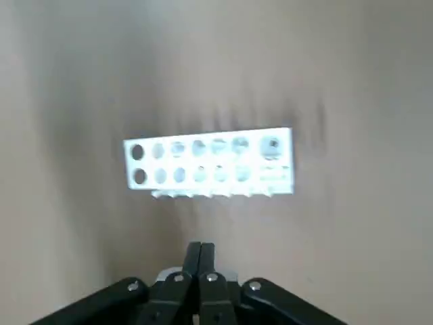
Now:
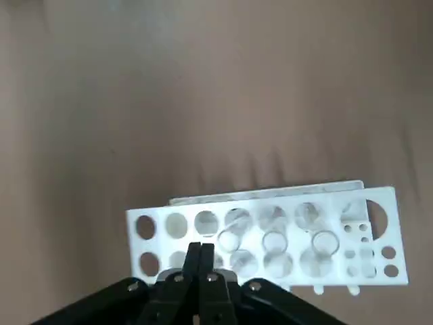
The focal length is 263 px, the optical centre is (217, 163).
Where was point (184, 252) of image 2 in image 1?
[163, 168]
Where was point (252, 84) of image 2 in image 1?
[217, 52]
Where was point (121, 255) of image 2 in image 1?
[118, 178]
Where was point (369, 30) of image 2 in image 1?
[303, 16]
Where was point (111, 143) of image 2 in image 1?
[108, 93]
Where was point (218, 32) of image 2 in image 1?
[193, 7]
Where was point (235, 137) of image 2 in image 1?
[204, 92]
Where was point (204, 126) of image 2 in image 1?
[181, 83]
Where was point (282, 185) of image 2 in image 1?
[235, 129]
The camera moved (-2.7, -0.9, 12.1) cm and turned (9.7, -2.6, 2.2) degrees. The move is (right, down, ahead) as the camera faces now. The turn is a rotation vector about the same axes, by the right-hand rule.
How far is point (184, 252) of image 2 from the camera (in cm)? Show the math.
Same point in image 1: (163, 168)
Lens distortion: small
Corrected for the turn = (163, 168) rotated by (-9.7, 2.6, -2.2) degrees = (176, 215)
Disparity in y = 215 - 252 = -37 px
Pixels from centre = 215 - 163 = 52 px
Depth = (focal length * move down - pixels from centre * move ahead) / disparity = (263 * (-0.9) - 52 * 12.1) / (-37) = (-236.7 - 629.2) / (-37) = -865.9 / (-37) = 23.4 cm
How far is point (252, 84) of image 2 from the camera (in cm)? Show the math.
Same point in image 1: (217, 52)
Lens distortion: small
Corrected for the turn = (217, 52) rotated by (-9.7, 2.6, -2.2) degrees = (225, 101)
Disparity in x = 225 - 252 = -27 px
Pixels from centre = 225 - 217 = 8 px
Depth = (focal length * move right - pixels from centre * move ahead) / disparity = (263 * (-2.7) - 8 * 12.1) / (-27) = (-710.1 - 96.8) / (-27) = -806.9 / (-27) = 29.9 cm
